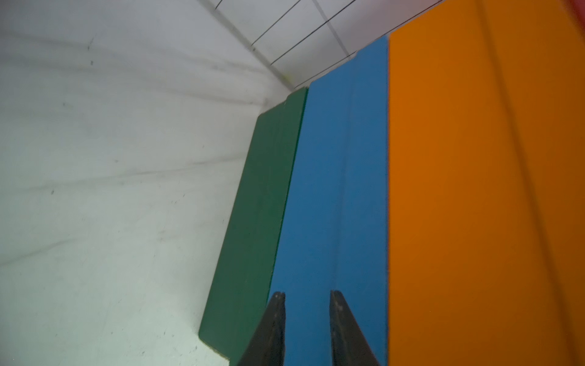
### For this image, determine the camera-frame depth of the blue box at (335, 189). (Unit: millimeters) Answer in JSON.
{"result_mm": 206}

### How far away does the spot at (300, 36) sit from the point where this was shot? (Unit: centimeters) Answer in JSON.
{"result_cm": 38.7}

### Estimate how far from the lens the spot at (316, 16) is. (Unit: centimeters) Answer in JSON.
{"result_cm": 35.3}

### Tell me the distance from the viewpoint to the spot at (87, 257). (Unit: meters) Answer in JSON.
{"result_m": 0.197}

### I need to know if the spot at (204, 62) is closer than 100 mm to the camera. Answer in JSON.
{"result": false}

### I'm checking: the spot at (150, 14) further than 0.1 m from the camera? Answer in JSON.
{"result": true}

